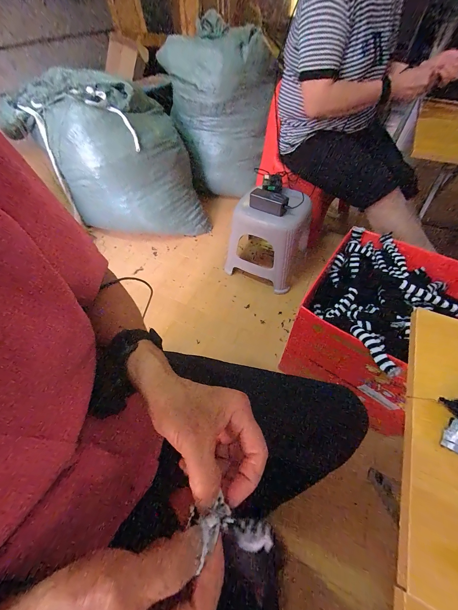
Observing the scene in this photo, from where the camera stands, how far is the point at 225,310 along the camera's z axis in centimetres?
99.5

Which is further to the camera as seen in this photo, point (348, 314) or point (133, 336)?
point (348, 314)

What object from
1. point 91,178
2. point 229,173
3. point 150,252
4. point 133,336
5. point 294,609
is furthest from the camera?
point 229,173

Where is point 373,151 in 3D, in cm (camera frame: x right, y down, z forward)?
(51.4, -54.5, 84.2)

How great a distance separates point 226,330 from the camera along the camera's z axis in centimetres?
93.8

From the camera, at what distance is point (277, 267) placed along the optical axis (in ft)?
3.076

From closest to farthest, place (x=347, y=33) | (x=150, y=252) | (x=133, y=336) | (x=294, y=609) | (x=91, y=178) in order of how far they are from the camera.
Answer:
1. (x=133, y=336)
2. (x=294, y=609)
3. (x=347, y=33)
4. (x=91, y=178)
5. (x=150, y=252)

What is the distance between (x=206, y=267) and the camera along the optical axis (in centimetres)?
114.0

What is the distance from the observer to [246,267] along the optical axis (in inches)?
40.13

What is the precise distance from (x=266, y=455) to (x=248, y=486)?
0.082ft

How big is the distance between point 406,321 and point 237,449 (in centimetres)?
49.1

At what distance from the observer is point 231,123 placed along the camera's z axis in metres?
1.262

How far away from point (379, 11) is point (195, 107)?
88.5 centimetres

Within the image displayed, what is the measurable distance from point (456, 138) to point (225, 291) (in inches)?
38.01

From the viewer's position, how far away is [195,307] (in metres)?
1.002

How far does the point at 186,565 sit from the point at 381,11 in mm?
1126

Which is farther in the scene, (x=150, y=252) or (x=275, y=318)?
(x=150, y=252)

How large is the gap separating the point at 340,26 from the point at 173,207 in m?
0.881

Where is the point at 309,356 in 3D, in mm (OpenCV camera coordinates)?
(209, 134, 617)

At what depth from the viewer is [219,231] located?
1360 mm

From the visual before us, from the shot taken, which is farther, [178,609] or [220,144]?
[220,144]

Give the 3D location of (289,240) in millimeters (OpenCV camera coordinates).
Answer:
(216, -231, 849)

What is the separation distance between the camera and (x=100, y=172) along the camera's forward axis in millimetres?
1007
